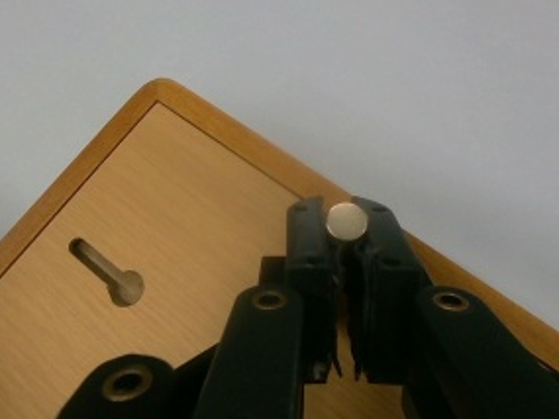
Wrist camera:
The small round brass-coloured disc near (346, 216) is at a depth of 9.2cm.
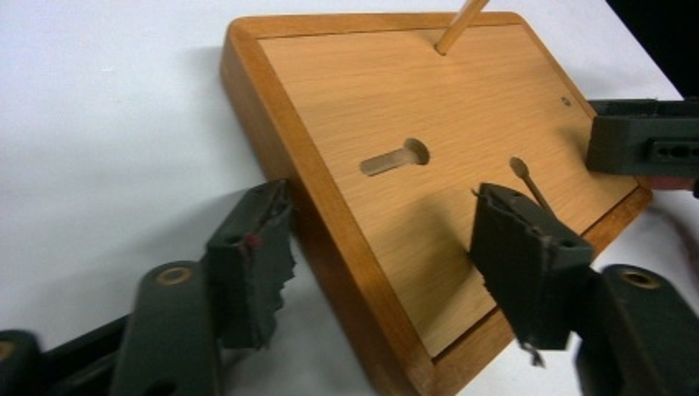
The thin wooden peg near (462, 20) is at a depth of 13.7cm.
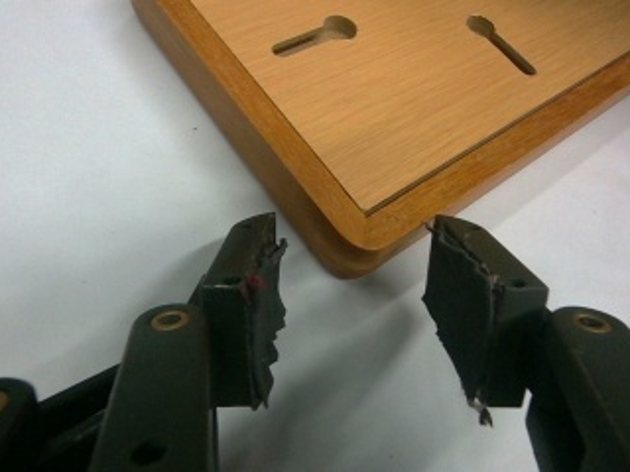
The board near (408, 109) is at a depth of 11.8cm.
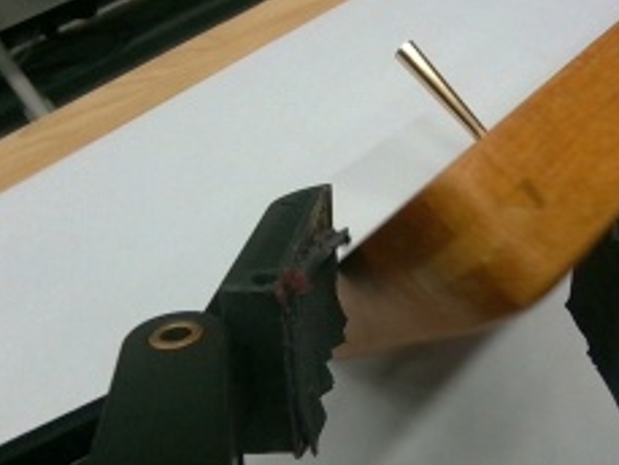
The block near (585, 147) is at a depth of 7.6cm.
